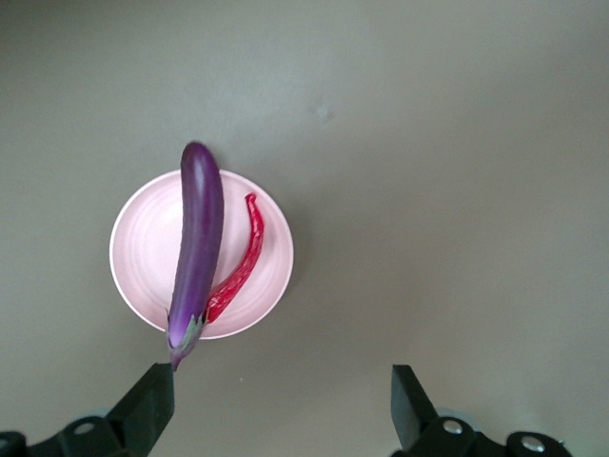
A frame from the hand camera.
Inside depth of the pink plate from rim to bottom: 2.2 centimeters
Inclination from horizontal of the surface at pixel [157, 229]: 5 degrees
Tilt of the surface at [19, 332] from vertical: 90 degrees
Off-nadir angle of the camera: 15 degrees
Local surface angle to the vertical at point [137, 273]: 64 degrees
